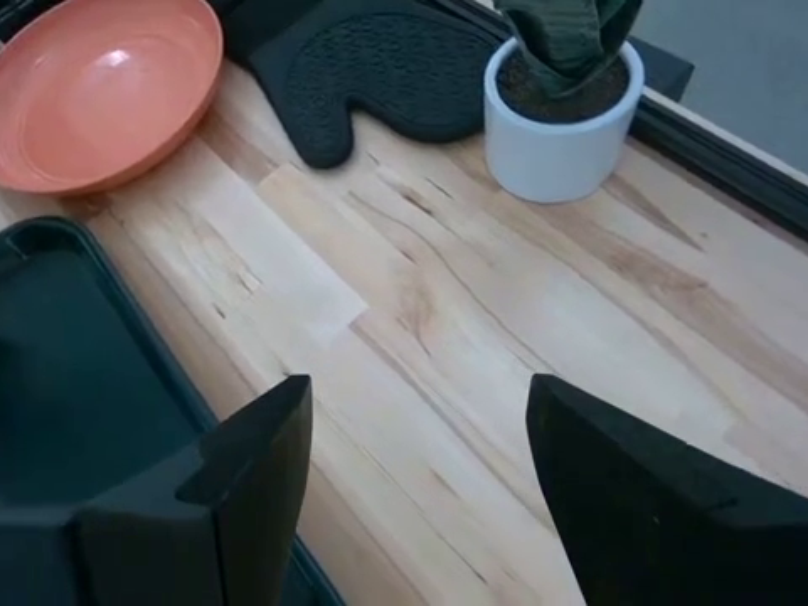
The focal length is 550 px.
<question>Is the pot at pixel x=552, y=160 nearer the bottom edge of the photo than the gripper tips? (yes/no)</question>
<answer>No.</answer>
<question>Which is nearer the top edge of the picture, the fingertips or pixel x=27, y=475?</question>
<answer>The fingertips are nearer the top of the picture than pixel x=27, y=475.</answer>
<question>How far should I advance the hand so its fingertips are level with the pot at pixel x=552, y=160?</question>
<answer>Around 0.265 m forward.</answer>
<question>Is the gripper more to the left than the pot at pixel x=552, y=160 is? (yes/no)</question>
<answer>Yes.</answer>
